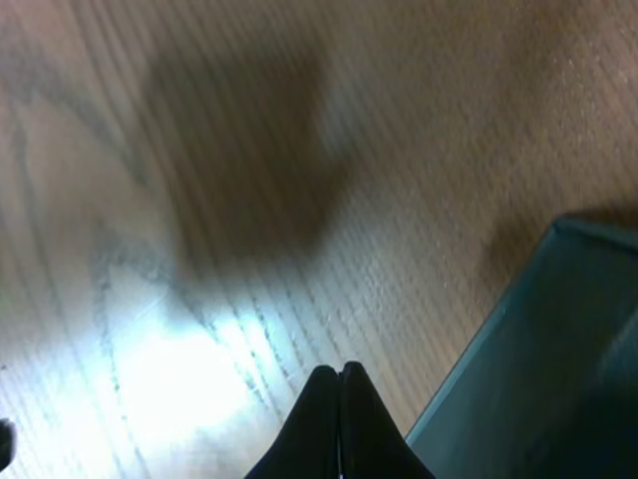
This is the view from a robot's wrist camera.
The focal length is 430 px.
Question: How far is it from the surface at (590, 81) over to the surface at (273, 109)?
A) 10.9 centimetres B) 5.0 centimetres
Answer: A)

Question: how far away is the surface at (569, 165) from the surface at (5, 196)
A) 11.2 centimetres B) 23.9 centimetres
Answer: B)

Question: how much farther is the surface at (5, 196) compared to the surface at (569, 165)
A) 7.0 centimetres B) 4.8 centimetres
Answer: A)

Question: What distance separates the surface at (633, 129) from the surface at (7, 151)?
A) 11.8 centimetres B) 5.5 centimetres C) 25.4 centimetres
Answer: C)

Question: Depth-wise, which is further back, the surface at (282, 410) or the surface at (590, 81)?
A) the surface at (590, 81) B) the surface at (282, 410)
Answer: B)

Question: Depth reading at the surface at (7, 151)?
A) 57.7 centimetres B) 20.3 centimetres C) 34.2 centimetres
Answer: B)

